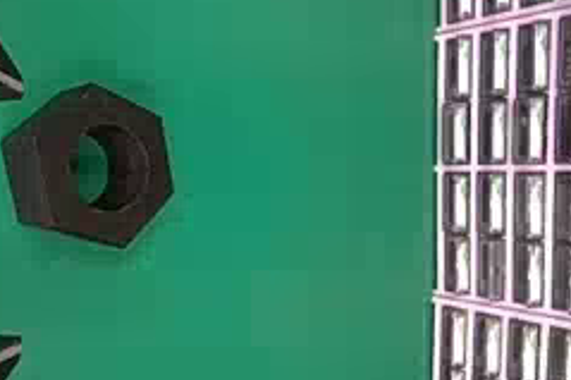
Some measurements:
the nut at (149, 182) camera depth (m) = 0.316
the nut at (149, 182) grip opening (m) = 0.097
